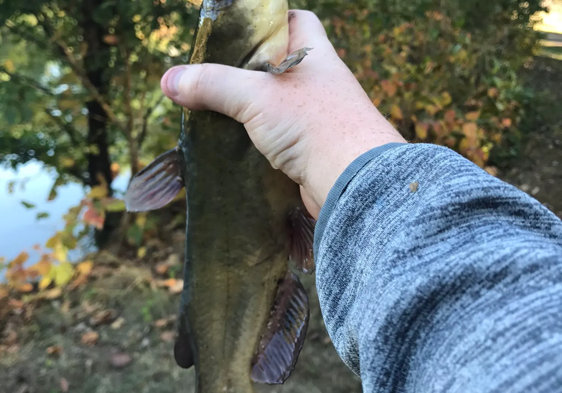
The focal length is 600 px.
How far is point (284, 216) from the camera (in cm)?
49.4
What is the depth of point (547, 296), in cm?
26.0
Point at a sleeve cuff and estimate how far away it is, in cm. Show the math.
Position in the image: (343, 187)
Edges: (313, 250), (391, 142)
Span in pixels = sqrt((391 - 313)^2 + (250 - 142)^2) = 133 px
Physical span: about 8.0 cm
Distance from the camera = focal length * physical span / span in pixels = 600 * 8.0 / 133 = 36.1 cm
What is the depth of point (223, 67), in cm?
44.4
